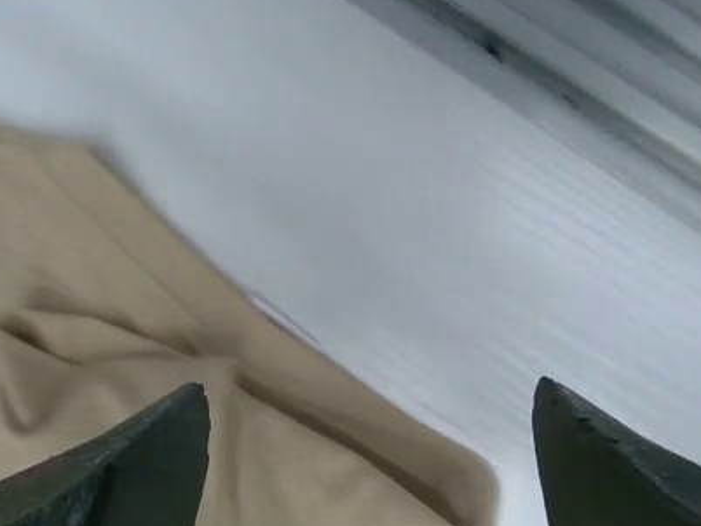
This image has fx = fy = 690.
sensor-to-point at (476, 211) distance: 9.1 inches
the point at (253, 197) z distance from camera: 9.6 inches
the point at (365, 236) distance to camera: 9.4 inches
